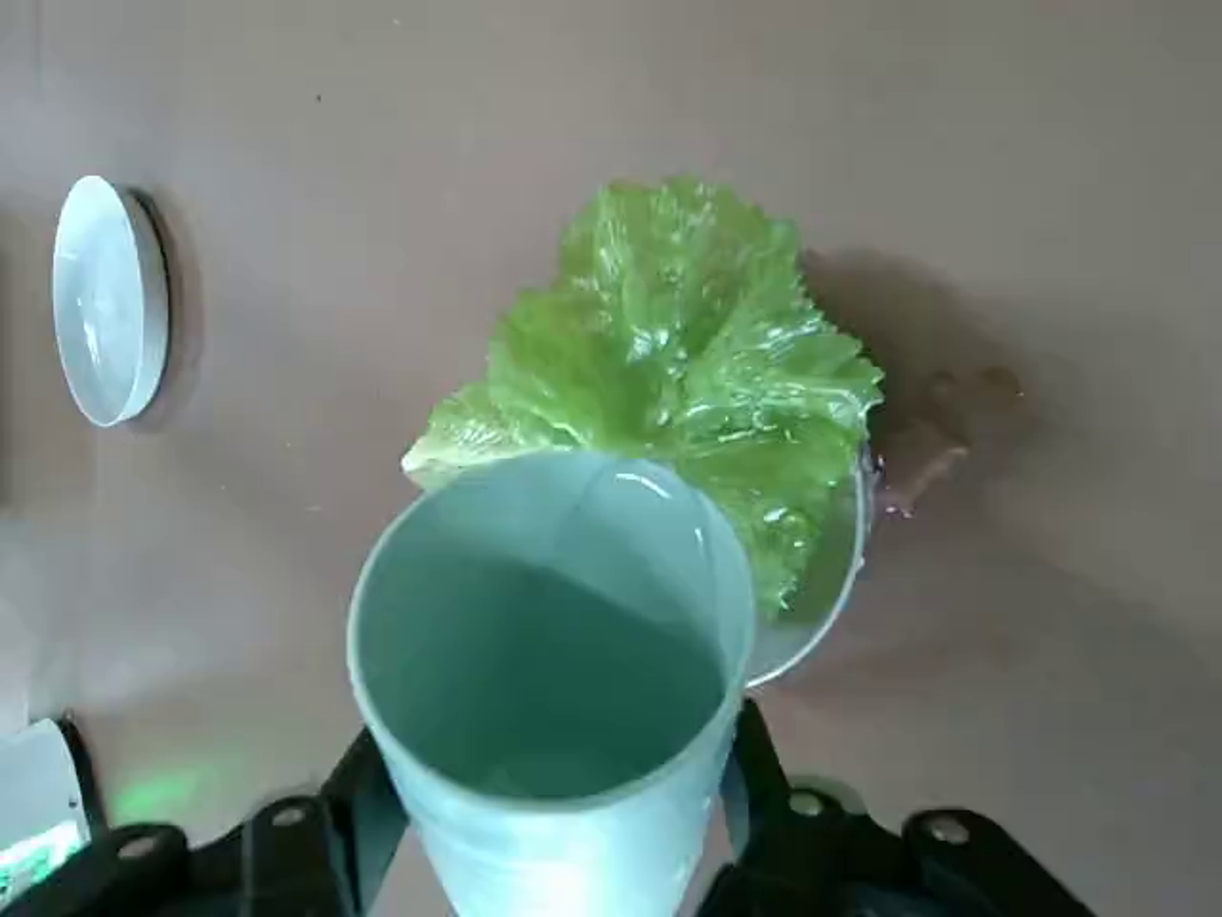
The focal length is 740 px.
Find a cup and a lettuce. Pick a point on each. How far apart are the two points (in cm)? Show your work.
Cup: at (554, 616), depth ≈ 15.6 cm
Lettuce: at (676, 344), depth ≈ 20.7 cm
Gap in the image plane ≈ 7.2 cm
Depth gap = 20.7 - 15.6 = 5.1 cm
Distance = √(gap in the image plane² + depth gap²) = √(7.2² + 5.1²) = 8.8 cm
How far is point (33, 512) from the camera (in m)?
0.754
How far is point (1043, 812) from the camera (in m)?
0.212
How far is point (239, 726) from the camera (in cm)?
51.4
